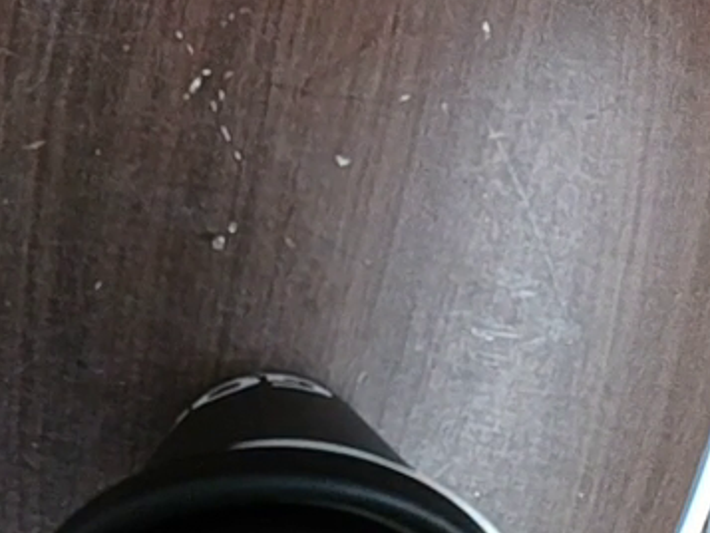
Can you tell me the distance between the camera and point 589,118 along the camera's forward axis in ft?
0.688

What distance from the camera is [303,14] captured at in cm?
19.8

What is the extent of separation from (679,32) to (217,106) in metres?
0.161

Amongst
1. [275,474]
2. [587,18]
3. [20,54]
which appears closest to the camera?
[275,474]

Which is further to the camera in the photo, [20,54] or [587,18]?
[587,18]

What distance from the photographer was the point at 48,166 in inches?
7.48

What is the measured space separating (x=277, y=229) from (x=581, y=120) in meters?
0.105

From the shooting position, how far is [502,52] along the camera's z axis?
0.206 meters

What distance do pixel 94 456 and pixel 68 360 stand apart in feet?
0.105

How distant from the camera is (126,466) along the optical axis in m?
0.196

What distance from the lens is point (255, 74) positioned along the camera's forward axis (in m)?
0.197

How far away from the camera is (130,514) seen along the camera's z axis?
0.078 meters

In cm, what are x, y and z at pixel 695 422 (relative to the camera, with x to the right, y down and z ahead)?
(12.6, 5.2, 22.0)

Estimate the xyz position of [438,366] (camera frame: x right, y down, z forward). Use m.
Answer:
(0.026, 0.031, 0.207)

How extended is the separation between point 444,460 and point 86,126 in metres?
0.154

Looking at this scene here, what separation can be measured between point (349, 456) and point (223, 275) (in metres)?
0.120

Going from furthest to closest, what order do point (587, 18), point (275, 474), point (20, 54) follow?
point (587, 18) → point (20, 54) → point (275, 474)

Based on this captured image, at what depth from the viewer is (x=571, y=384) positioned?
21.3cm

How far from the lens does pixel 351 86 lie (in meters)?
0.200

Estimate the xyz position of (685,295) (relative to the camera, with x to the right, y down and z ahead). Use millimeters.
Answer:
(116, 7, 217)

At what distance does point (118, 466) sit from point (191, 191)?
9.0 centimetres

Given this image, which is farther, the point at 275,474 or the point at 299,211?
the point at 299,211

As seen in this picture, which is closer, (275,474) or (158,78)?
(275,474)
